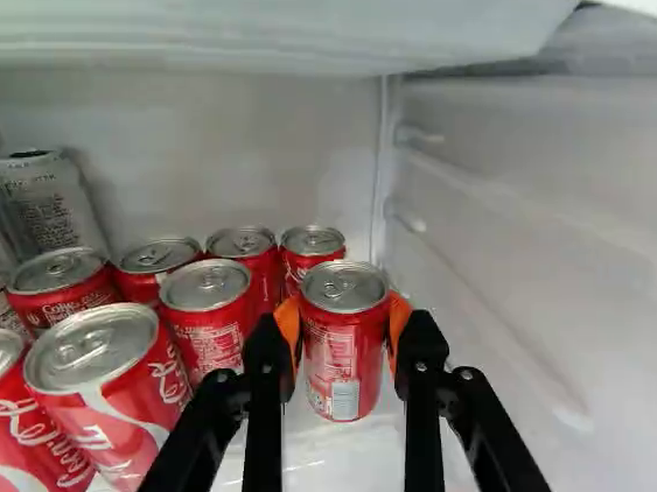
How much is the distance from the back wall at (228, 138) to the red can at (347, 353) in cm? My estimate is 26.0 centimetres.
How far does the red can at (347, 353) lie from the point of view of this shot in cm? I'd estimate 14.2 centimetres.
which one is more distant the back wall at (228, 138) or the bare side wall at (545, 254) Probably the back wall.
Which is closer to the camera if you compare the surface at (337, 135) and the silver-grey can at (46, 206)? It's the silver-grey can at (46, 206).
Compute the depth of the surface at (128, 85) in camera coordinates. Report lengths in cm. Somewhere near 26.9 centimetres.
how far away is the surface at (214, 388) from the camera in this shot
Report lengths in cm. 11.7 centimetres, roughly.
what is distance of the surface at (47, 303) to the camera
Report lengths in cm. 17.2 centimetres or so.
